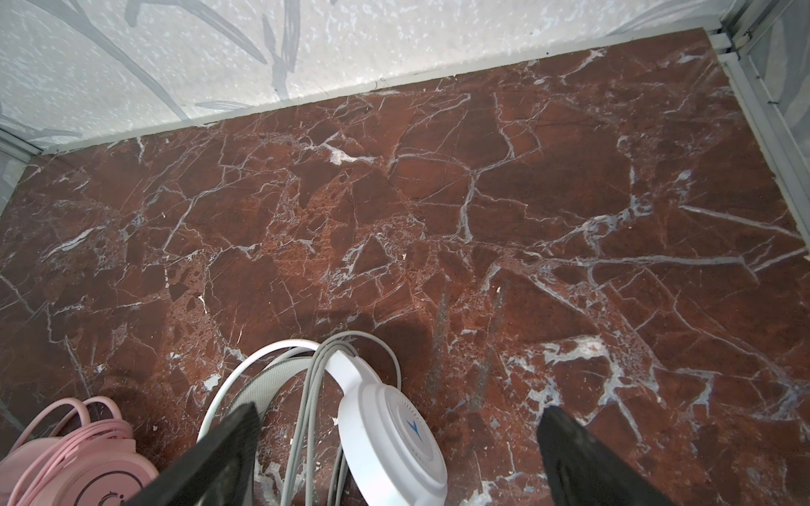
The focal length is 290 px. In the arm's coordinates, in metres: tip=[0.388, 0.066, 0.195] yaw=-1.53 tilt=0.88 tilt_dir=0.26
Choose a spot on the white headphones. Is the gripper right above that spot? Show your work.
White headphones: pixel (385, 439)
Spot straight below the gripper: (442, 392)
Offset right in the image ≈ -0.029 m
Offset up in the image ≈ -0.021 m
Image right, in the arm's axes = (cos(yaw), sin(yaw)) = (cos(-1.53), sin(-1.53)) = (0.041, -0.999)
Image up, in the arm's axes = (-sin(yaw), cos(yaw)) = (0.999, 0.041)
Move = offset right * image right + offset up * image up = -0.029 * (0.041, -0.999) + (-0.021) * (0.999, 0.041) = (-0.022, 0.028) m
Target = tip + move = (0.388, 0.066) + (-0.022, 0.028) = (0.366, 0.094) m
Length of the move = sqrt((-0.022)^2 + 0.028^2) = 0.036 m
Lined up (within 0.02 m)? 0.036 >= 0.02, so no
